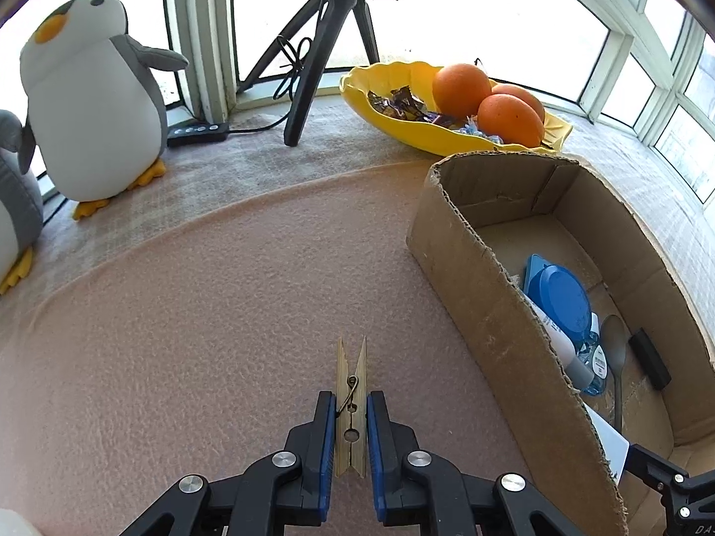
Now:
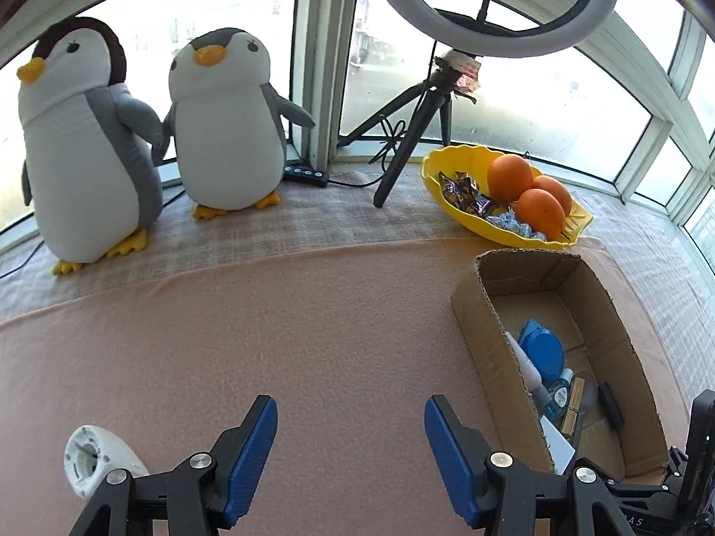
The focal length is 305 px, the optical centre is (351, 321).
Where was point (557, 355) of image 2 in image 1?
[579, 299]
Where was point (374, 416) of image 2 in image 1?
hidden
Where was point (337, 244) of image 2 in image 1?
[235, 200]
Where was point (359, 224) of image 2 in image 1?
[265, 171]
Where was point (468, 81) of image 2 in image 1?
out of view
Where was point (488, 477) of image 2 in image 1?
on the gripper
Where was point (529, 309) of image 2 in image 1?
[525, 240]
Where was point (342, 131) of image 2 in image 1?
[242, 76]
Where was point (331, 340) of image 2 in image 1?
[225, 343]
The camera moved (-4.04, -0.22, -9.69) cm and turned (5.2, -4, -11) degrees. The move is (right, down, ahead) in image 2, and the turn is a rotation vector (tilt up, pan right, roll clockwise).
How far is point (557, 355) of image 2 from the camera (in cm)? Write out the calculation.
Same point in image 1: (579, 299)
Lens distortion: too large to triangulate
Depth by eye ≈ 23.3 cm
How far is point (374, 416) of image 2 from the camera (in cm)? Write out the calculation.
Same point in image 1: hidden, so can't triangulate
Depth by eye ≈ 21.8 cm
